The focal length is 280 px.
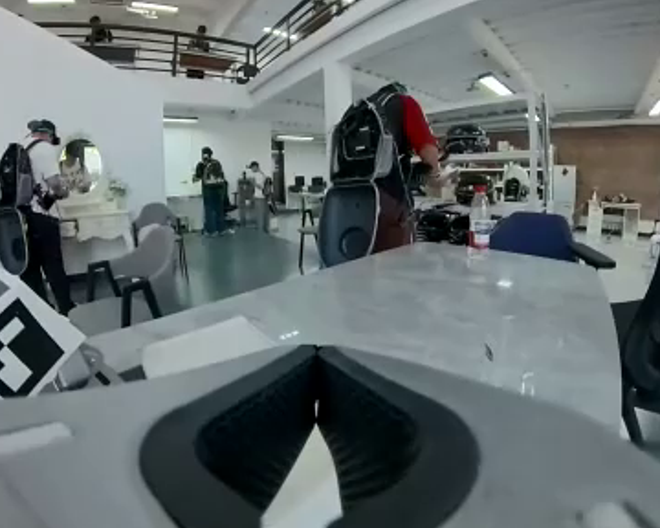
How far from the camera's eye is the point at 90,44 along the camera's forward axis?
8.626 ft

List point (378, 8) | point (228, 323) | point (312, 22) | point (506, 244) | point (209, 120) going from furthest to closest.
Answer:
point (209, 120) → point (312, 22) → point (378, 8) → point (506, 244) → point (228, 323)

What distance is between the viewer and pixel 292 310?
0.566 meters

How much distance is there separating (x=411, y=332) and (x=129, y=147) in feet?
10.668

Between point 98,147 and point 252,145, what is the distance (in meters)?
3.321

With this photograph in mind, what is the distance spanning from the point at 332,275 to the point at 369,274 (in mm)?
101

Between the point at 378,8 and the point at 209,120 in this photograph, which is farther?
the point at 209,120

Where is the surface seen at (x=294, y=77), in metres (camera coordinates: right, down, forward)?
(-0.496, -2.562, 3.271)

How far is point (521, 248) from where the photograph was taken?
1.077 m

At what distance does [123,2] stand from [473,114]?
7819 millimetres

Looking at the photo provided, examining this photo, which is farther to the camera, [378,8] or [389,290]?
[378,8]

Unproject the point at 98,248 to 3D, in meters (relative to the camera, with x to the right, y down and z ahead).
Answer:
(-2.286, -0.067, 2.267)

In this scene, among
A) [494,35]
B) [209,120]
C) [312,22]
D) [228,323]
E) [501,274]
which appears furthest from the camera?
[209,120]

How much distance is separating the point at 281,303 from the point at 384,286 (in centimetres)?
24.7

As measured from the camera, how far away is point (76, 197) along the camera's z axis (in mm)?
2074

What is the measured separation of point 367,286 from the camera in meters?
0.673

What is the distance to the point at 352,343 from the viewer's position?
1.473 ft

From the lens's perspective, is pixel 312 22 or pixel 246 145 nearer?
pixel 312 22

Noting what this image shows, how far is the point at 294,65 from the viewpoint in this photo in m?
3.166

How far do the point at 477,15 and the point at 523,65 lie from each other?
6.488 feet

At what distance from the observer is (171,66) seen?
3.712 m

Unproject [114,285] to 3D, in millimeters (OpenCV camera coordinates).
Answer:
(-1109, 149, 1236)

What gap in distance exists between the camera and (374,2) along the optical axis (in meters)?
1.893
